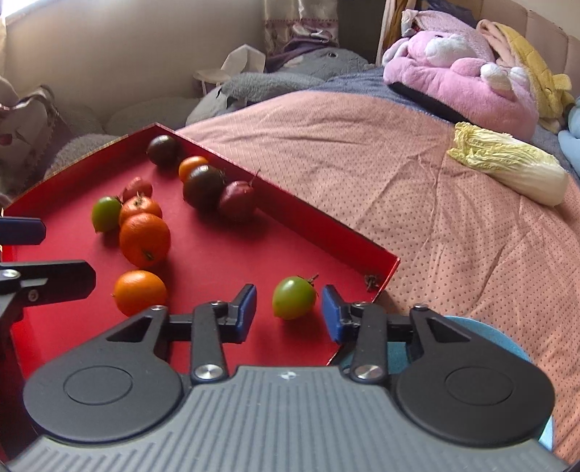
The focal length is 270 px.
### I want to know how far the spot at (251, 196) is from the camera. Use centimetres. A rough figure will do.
23 cm, roughly.

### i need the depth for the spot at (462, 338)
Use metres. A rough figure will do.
About 0.07 m.

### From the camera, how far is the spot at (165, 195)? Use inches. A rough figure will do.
Roughly 10 in from the viewpoint.

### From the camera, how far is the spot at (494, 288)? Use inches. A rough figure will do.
About 8 in.

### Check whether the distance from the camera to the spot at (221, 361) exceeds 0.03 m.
Yep.

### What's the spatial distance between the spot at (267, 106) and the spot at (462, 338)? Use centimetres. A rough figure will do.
43 cm

